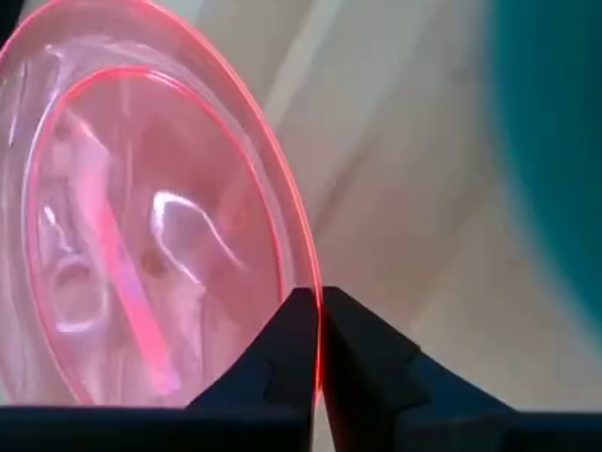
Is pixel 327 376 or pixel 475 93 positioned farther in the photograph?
pixel 475 93

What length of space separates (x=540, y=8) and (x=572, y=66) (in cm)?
2.1

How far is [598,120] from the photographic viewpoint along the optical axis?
0.521 ft

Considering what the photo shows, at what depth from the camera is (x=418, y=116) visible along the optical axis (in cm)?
17.5

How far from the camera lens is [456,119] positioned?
0.561ft

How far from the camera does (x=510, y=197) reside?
0.168m

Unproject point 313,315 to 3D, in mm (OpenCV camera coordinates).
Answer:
(2, 16, 89)

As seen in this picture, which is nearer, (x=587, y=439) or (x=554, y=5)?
(x=587, y=439)

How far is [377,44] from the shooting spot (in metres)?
0.178

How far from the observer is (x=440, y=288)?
17.6cm

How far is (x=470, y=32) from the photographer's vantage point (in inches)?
6.63

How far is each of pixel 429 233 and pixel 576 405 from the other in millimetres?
72

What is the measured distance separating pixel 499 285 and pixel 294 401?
0.129 meters

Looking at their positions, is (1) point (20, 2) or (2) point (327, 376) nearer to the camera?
(2) point (327, 376)

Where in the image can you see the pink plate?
(134, 216)

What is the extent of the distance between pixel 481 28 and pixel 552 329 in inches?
4.02

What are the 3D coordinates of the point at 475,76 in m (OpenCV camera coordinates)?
(0.058, -0.050, 0.169)

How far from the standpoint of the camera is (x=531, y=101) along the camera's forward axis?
164mm
